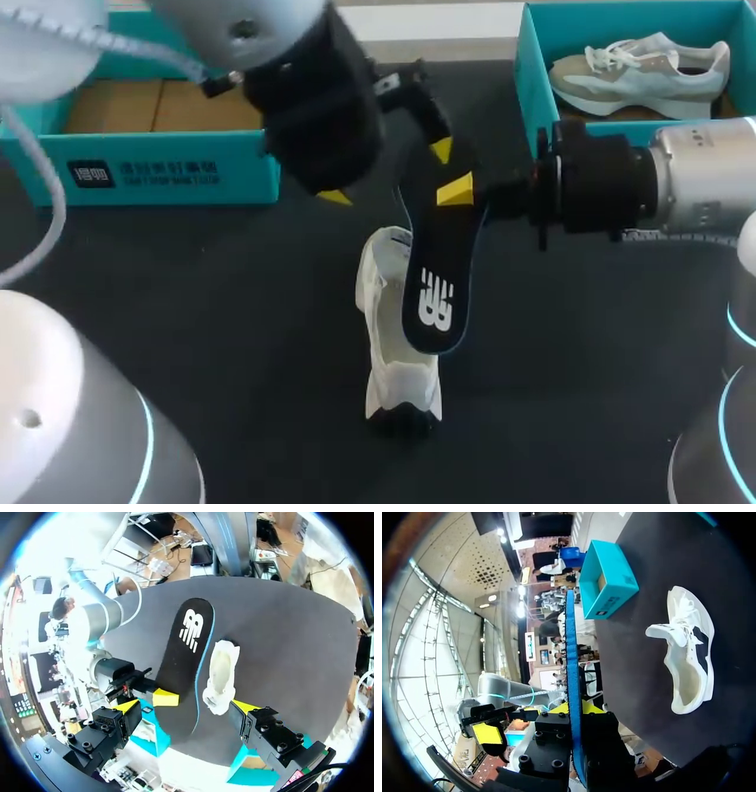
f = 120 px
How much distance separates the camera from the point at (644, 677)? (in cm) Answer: 43.1 cm.
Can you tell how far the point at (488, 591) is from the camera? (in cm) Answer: 456.5 cm.
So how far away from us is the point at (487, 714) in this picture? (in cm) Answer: 15.7 cm.
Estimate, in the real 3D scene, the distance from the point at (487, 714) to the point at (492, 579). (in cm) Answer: 706.9 cm.
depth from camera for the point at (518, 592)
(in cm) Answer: 525.5 cm.
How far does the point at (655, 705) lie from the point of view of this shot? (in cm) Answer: 35.9 cm.
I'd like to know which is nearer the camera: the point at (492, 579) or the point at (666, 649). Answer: The point at (666, 649).
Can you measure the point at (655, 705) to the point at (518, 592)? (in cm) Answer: 684.5 cm.
